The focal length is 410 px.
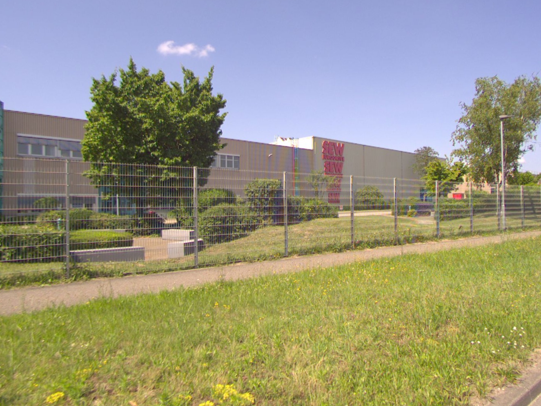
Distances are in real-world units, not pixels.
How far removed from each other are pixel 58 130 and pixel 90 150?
2357 cm

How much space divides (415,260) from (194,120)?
16.3 metres

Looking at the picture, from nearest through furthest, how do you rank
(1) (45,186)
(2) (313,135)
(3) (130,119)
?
(3) (130,119) → (1) (45,186) → (2) (313,135)

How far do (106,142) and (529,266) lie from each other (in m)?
17.5

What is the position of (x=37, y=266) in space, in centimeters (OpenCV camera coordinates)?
(-463, 120, 802)

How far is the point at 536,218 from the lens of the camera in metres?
23.9

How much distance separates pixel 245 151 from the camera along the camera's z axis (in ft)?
187

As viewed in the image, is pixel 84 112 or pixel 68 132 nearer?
pixel 84 112

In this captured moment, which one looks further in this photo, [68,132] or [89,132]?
[68,132]

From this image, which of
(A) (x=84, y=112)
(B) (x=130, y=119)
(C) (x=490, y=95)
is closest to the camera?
(A) (x=84, y=112)

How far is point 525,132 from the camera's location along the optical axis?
21098 mm

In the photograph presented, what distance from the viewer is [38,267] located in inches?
298

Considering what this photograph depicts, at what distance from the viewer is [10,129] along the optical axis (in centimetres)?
3701

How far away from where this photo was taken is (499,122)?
848 inches

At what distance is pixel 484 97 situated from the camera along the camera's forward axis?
23063mm

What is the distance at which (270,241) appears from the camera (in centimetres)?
1172

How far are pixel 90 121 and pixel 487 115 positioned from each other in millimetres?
19817

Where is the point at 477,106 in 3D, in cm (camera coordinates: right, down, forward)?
(1197, -535, 2350)

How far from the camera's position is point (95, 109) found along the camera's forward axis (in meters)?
21.2

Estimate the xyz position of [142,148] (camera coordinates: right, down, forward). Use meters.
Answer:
(-6.05, -2.47, 18.98)

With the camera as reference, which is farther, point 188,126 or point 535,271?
point 188,126

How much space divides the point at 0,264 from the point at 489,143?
26221mm

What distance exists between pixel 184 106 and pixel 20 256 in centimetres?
1198
